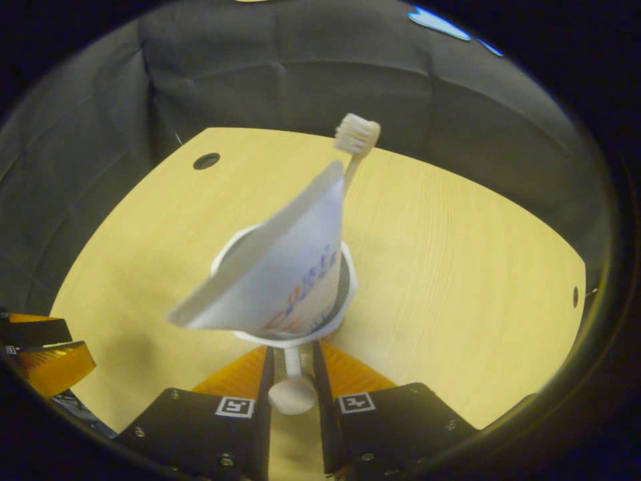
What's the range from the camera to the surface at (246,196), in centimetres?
28.4 cm
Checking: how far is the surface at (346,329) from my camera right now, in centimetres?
18.7 cm
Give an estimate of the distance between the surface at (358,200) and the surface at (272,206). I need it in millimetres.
114 mm
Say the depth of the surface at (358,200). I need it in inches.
11.1 in
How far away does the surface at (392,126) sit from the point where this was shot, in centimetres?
34.4 cm
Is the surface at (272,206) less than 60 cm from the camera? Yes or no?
Yes
